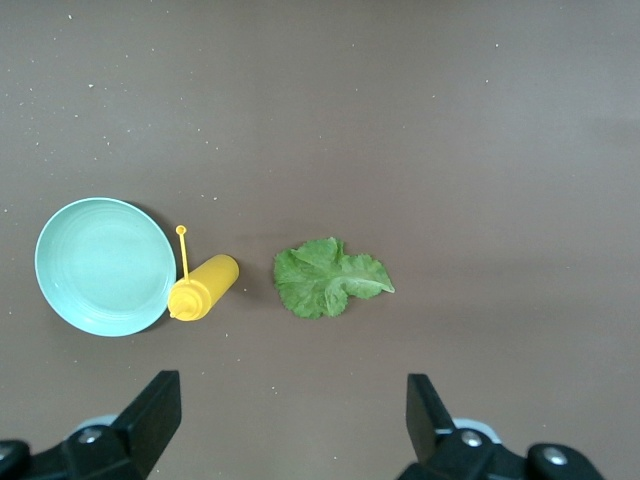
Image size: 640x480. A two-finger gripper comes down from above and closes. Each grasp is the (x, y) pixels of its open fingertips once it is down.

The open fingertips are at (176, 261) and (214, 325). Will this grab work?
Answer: Yes

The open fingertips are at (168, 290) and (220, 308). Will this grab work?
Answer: Yes

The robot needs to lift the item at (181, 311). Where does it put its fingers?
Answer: [[175, 270], [216, 316]]

